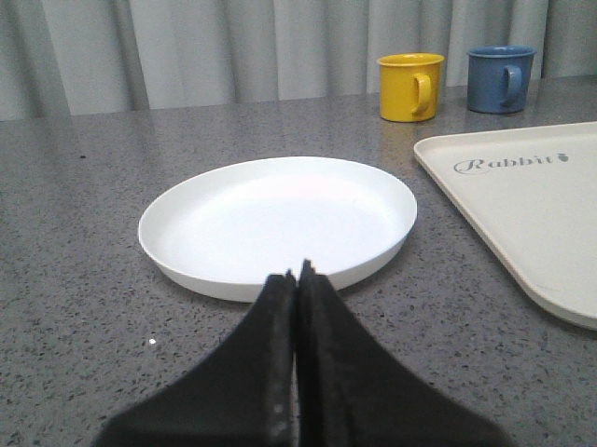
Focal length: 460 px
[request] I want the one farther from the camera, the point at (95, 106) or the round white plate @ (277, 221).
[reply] point at (95, 106)
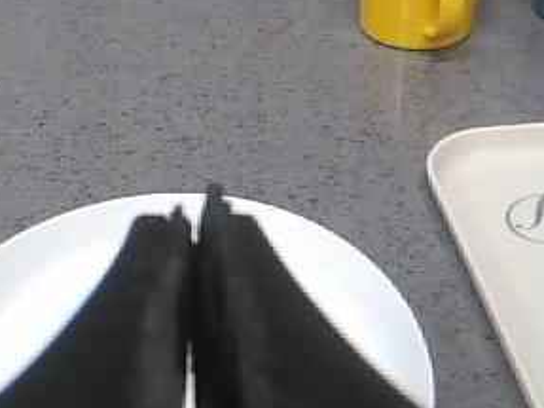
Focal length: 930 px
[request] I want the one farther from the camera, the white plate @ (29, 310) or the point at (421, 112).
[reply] point at (421, 112)
